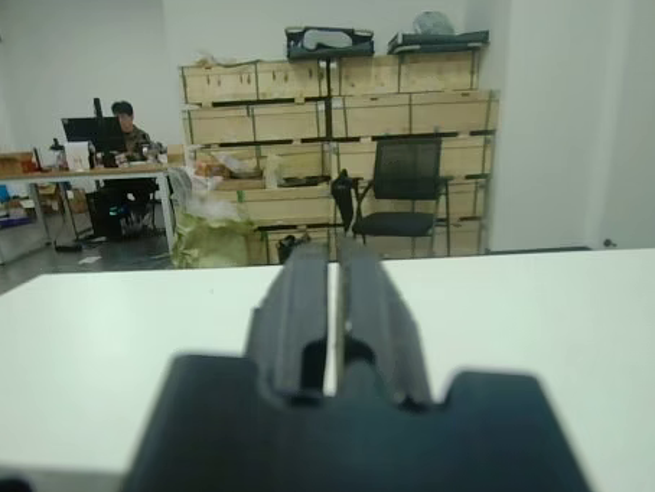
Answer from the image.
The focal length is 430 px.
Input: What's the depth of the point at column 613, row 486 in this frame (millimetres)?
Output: Close to 224 mm.
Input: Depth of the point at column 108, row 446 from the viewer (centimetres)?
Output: I'd estimate 28.5 cm.
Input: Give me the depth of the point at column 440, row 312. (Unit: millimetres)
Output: The point at column 440, row 312 sits about 468 mm away.
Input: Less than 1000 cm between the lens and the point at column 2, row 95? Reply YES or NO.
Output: YES
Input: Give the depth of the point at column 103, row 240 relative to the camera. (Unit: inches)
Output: I'd say 123.1 in.
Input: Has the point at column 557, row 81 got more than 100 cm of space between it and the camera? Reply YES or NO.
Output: YES
